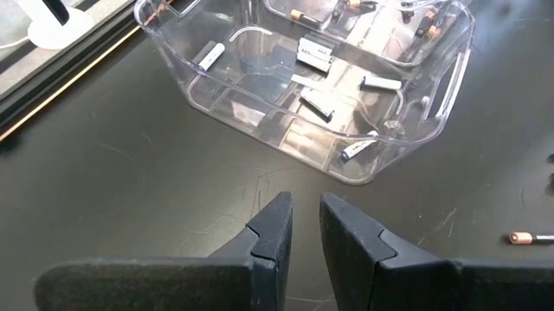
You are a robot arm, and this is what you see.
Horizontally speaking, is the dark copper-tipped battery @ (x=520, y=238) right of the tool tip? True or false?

true

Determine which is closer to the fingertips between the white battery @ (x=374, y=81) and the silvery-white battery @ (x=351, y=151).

the silvery-white battery

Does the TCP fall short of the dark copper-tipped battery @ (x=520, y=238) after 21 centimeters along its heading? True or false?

false

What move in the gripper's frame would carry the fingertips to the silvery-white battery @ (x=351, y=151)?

6.1 centimeters right, 3.4 centimeters down and 17.0 centimeters forward

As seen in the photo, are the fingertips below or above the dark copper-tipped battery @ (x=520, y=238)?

above

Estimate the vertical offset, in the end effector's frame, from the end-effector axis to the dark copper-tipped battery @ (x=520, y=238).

9.5 centimeters down

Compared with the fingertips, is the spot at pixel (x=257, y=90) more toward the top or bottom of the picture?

top

